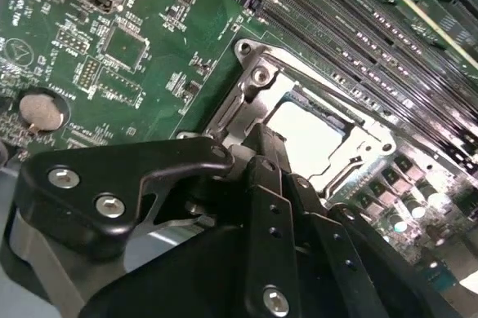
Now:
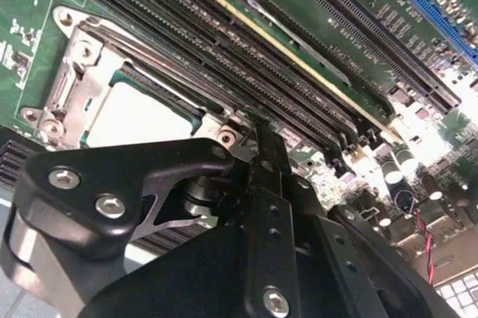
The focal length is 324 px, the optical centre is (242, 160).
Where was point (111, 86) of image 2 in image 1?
[278, 105]
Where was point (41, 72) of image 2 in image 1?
[205, 99]
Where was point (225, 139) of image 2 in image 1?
[367, 148]
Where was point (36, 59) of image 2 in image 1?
[204, 87]
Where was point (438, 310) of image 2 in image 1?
on the gripper
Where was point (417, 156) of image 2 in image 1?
out of view
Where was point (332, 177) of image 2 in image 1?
[448, 177]
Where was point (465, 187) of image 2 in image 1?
out of view
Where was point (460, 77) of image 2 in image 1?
out of view
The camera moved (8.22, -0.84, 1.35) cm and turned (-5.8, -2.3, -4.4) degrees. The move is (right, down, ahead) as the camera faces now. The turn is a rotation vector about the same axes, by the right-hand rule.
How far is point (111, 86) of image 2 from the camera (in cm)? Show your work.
Match in image 1: (278, 105)
Lens distortion: small
Without the rotation = (278, 105) rotated by (5.8, 2.3, 4.4) degrees = (298, 74)
Shift in x = 298 - 111 = 187 px
Pixels from centre = 298 - 242 = 56 px
Depth = (focal length * move right - pixels from centre * move ahead) / shift = (324 * 8.22 - 56 * 1.35) / 187 = (2663.28 - 75.6) / 187 = 2587.68 / 187 = 13.8 cm
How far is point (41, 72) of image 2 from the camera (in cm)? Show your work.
Match in image 1: (205, 99)
Lens distortion: small
Without the rotation = (205, 99) rotated by (5.8, 2.3, 4.4) degrees = (224, 62)
Shift in x = 224 - 41 = 183 px
Pixels from centre = 224 - 242 = -18 px
Depth = (focal length * move right - pixels from centre * move ahead) / shift = (324 * 8.22 - (-18) * 1.35) / 183 = (2663.28 - (-24.3)) / 183 = 2687.58 / 183 = 14.7 cm
